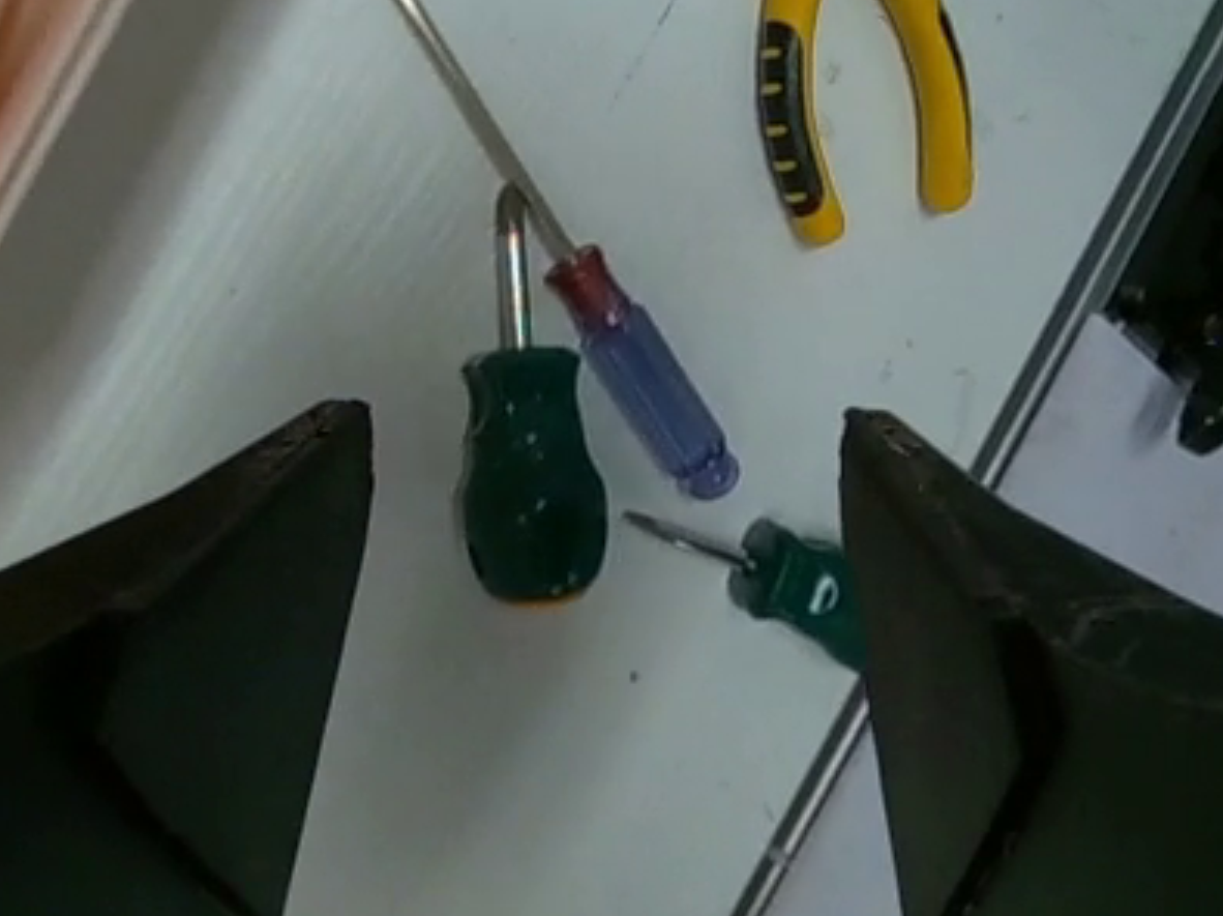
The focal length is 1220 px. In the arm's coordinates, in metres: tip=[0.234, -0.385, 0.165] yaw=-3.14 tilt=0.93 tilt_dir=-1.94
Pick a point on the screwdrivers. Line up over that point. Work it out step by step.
Screwdrivers: at (529, 473)
Going straight down, the gripper lands at: (340, 344)
Offset right in the picture ≈ 0.039 m
Offset up in the picture ≈ -0.029 m
Picture right, in the arm's axes = (cos(yaw), sin(yaw)) = (cos(-3.14), sin(-3.14)) = (-1.000, -0.002)
Picture up, in the arm's axes = (-sin(yaw), cos(yaw)) = (0.002, -1.000)
Move = offset right × picture right + offset up × picture up = 0.039 × (-1.000, -0.002) + (-0.029) × (0.002, -1.000) = (-0.039, 0.029) m
Goal = tip + move = (0.234, -0.385) + (-0.039, 0.029) = (0.195, -0.356) m
Length of the move = √((-0.039)² + 0.029²) = 0.049 m
Lined up before moving (within 0.02 m)? 0.049 ≥ 0.02, so no
